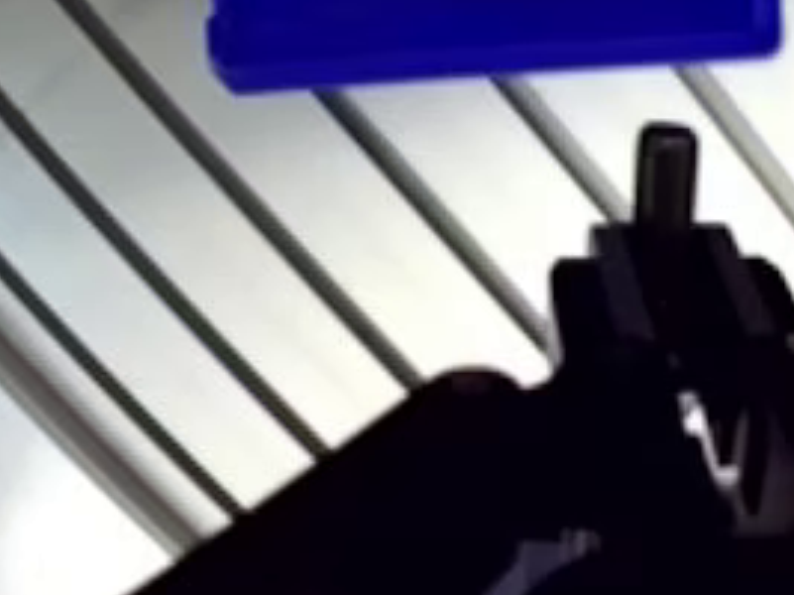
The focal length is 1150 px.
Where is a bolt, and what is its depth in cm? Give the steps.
Location: (670, 162)
Opposite edges: (666, 123), (666, 227)
Size in pixels = 227 − 123 = 104 px
Actual size ≈ 1.7 cm
Depth = focal length × actual size ÷ size in pixels = 1150 × 1.7 ÷ 104 = 18.8 cm
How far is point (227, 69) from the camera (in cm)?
31.7
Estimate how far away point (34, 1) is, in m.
0.387
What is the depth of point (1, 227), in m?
0.415
